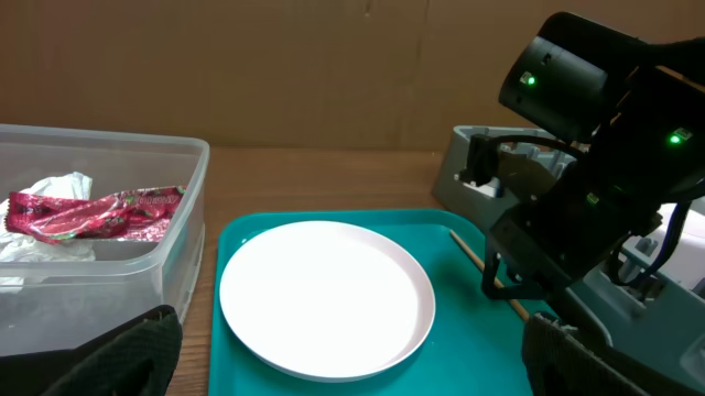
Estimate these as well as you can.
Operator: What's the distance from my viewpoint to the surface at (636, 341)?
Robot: 284 millimetres or so.
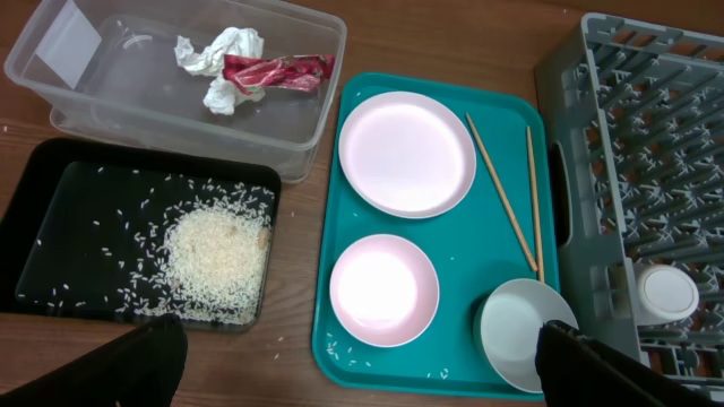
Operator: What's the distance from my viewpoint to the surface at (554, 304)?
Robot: 436 millimetres or so.
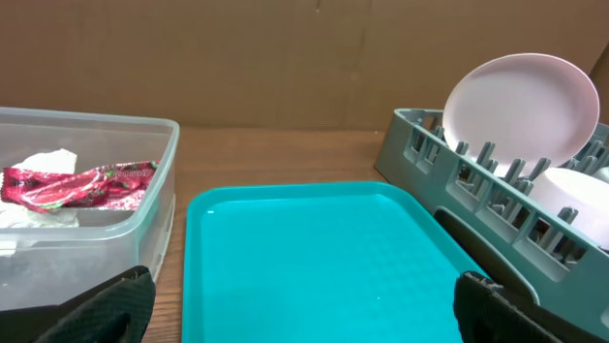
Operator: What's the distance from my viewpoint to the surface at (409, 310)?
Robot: 296 millimetres or so.
